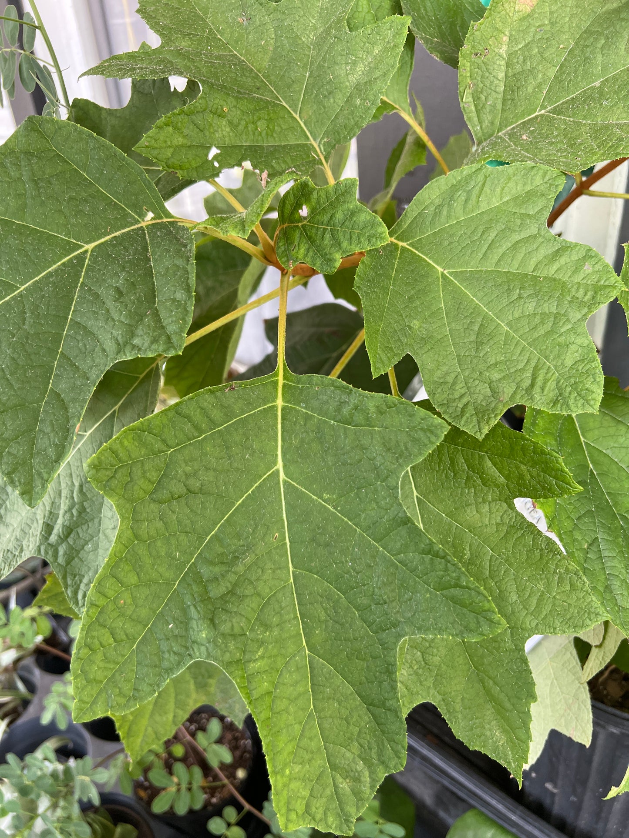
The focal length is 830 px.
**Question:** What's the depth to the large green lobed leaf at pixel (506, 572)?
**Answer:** It's 0.399 m away.

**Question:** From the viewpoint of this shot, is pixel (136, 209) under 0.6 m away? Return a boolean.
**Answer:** True

